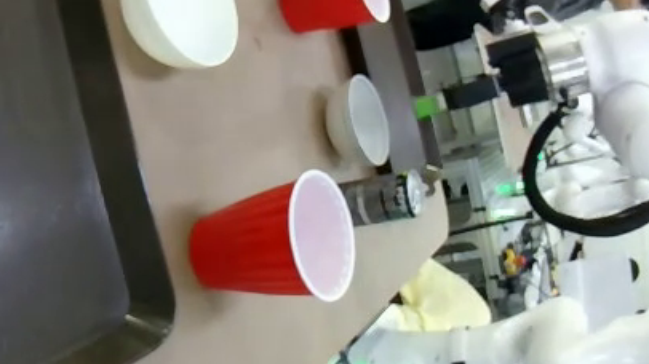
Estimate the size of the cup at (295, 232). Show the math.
True span: about 12.4 cm
Edge pixels: (199, 222), (353, 239)
Apparent span = sqrt((353 - 199)^2 + (239 - 222)^2) = 155 px
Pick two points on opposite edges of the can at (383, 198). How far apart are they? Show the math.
True span: about 4.7 cm
Edge pixels: (379, 176), (387, 220)
Apparent span = sqrt((387 - 379)^2 + (220 - 176)^2) = 45 px
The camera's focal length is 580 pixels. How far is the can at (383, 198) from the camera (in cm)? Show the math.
Depth = focal length * true span / apparent span = 580 * 4.7 / 45 = 60.6 cm
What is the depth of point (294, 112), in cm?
64.3
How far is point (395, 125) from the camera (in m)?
0.93
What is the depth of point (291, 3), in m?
0.65
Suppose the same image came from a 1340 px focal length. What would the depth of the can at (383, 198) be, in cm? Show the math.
Depth = focal length * true span / apparent span = 1340 * 4.7 / 45 = 140.0 cm
